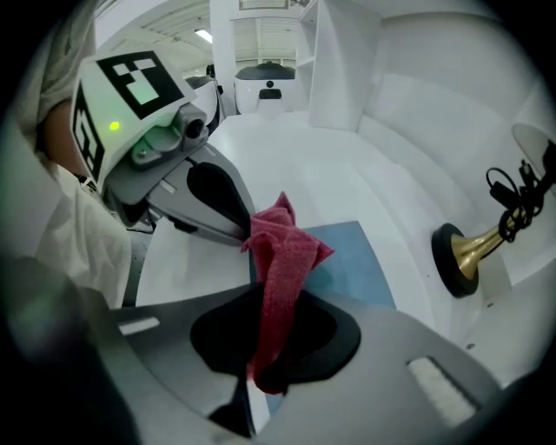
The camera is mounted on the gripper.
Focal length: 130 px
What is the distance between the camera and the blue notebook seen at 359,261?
13.6 centimeters
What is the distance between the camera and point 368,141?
39.1 centimeters
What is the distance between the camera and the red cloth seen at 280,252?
9.0 centimeters
